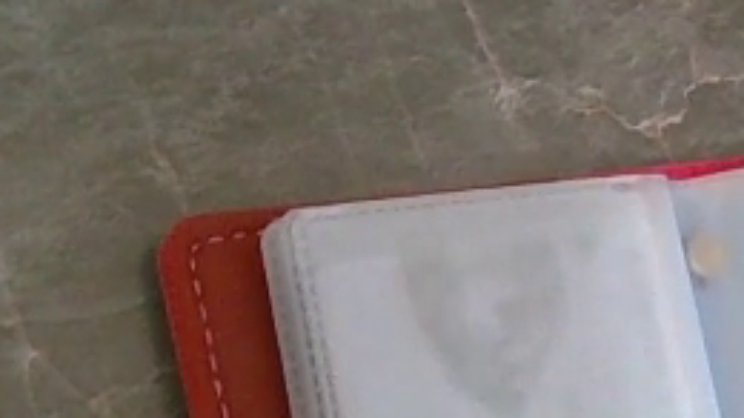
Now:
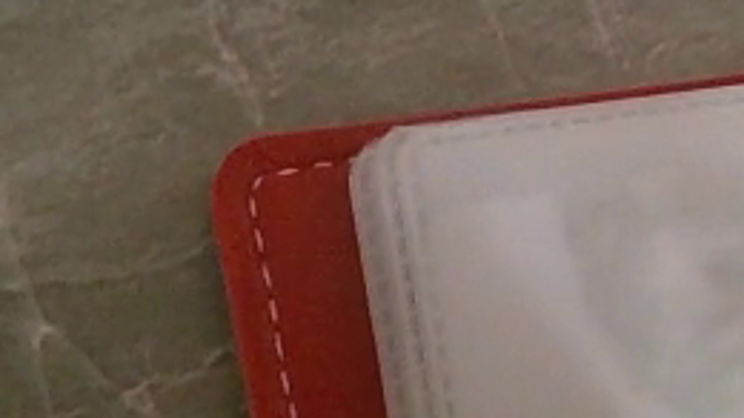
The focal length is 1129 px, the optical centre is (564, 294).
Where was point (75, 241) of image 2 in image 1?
[54, 291]
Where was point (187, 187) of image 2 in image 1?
[134, 254]
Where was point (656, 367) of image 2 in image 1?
[472, 370]
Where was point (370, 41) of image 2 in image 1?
[261, 155]
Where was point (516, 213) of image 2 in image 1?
[376, 266]
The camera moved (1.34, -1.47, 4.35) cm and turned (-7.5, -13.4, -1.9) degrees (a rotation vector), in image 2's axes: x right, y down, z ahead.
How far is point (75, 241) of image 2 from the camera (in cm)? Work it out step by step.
Same point in image 1: (54, 291)
Lens distortion: small
Corrected for the turn = (54, 291) rotated by (7.5, 13.4, 1.9) degrees = (346, 136)
Disparity in x = 346 - 75 = 271 px
Pixels from centre = 346 - 564 = -218 px
Depth = (focal length * move right - pixels from centre * move ahead) / disparity = (1129 * 1.34 - (-218) * 4.35) / 271 = (1512.86 - (-948.3)) / 271 = 2461.16 / 271 = 9.1 cm
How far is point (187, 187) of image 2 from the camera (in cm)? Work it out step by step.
Same point in image 1: (134, 254)
Lens distortion: small
Corrected for the turn = (134, 254) rotated by (7.5, 13.4, 1.9) degrees = (417, 101)
Disparity in x = 417 - 187 = 230 px
Pixels from centre = 417 - 564 = -147 px
Depth = (focal length * move right - pixels from centre * move ahead) / disparity = (1129 * 1.34 - (-147) * 4.35) / 230 = (1512.86 - (-639.45)) / 230 = 2152.31 / 230 = 9.4 cm
